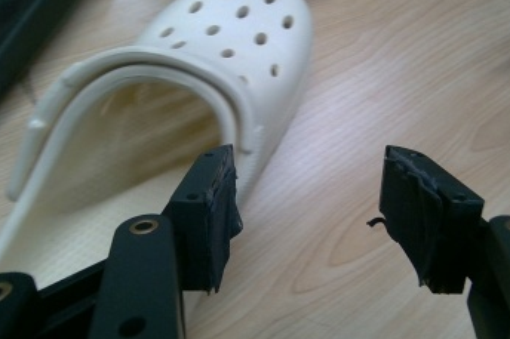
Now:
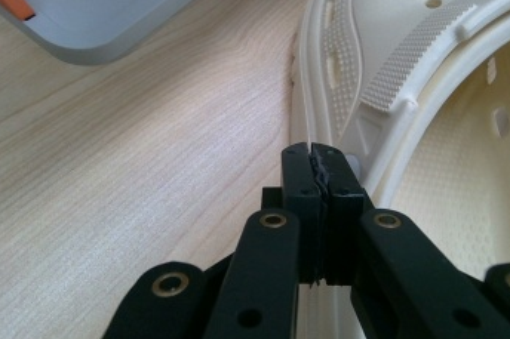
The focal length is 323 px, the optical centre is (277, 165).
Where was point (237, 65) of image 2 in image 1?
[338, 3]
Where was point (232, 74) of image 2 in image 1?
[334, 6]
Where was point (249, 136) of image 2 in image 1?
[338, 38]
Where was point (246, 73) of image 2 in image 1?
[342, 7]
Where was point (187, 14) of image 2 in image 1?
out of view
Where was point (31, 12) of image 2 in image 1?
out of view
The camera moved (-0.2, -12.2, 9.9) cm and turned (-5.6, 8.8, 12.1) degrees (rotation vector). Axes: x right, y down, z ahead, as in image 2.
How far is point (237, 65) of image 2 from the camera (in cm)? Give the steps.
Same point in image 1: (338, 3)
Lens distortion: small
With the camera's turn undone = (338, 3) rotated by (5.6, -8.8, -12.1) degrees = (250, -41)
Shift in y = -41 - 65 = -106 px
Pixels from centre = -41 - 165 = -206 px
Depth = (focal length * move down - pixels from centre * move ahead) / shift = (323 * (-12.2) - (-206) * 9.9) / (-106) = (-3940.6 - (-2039.4)) / (-106) = -1901.2 / (-106) = 17.9 cm
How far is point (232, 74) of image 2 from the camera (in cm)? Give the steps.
Same point in image 1: (334, 6)
Lens distortion: small
With the camera's turn undone = (334, 6) rotated by (5.6, -8.8, -12.1) degrees = (246, -37)
Shift in y = -37 - 74 = -111 px
Pixels from centre = -37 - 165 = -202 px
Depth = (focal length * move down - pixels from centre * move ahead) / shift = (323 * (-12.2) - (-202) * 9.9) / (-111) = (-3940.6 - (-1999.8)) / (-111) = -1940.8 / (-111) = 17.5 cm
